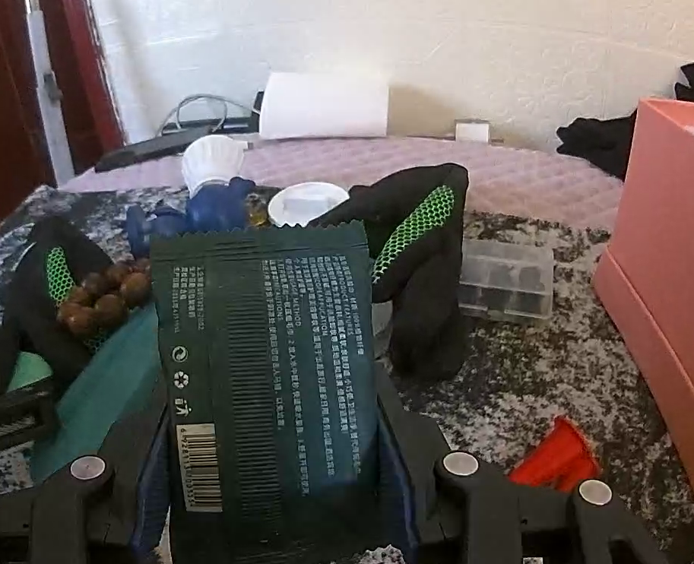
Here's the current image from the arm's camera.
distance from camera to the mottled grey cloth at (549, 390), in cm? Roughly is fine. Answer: 23
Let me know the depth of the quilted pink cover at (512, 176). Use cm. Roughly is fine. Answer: 42
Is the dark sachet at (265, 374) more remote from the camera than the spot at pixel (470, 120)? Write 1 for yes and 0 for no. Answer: 0
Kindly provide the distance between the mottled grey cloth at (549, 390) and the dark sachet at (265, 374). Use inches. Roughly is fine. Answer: 8
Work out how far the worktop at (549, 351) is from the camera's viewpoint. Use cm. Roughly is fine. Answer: 25
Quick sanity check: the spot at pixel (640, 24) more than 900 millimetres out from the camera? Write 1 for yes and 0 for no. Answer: 0
